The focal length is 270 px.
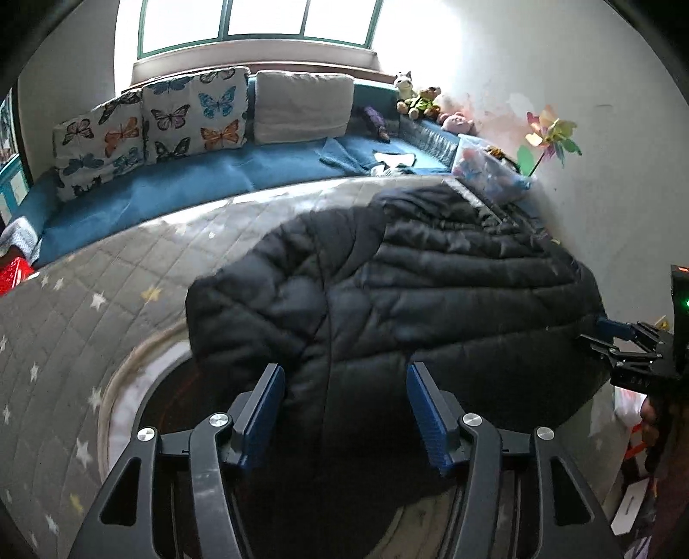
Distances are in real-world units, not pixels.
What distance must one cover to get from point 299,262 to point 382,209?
0.377ft

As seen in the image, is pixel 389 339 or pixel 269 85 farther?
pixel 269 85

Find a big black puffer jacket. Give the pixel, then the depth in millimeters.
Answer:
(387,293), 190 millimeters

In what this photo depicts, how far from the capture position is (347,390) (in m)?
0.139

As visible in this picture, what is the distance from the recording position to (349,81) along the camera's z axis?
1.168m

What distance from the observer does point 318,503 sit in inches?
4.75

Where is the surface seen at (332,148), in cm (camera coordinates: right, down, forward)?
(-6.8, -73.1, 116.0)

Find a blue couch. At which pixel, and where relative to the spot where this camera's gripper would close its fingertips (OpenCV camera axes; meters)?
(193, 184), offset (-0.621, -0.496, 0.755)

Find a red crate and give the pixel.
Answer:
(12, 274)

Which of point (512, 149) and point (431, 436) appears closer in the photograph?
point (431, 436)

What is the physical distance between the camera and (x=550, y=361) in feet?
0.543

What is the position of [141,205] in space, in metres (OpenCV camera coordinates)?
(-0.806, -0.364, 0.775)

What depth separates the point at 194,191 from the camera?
0.864m

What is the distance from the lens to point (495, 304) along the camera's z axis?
0.194 m

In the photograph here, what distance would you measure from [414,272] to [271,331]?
12.1cm

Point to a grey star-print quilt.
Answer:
(86, 310)

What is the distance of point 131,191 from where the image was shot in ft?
2.675

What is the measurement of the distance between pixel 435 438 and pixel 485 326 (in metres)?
0.132

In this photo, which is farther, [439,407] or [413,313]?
[413,313]

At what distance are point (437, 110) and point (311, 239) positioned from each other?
1.584 metres

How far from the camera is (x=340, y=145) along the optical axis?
46.28 inches
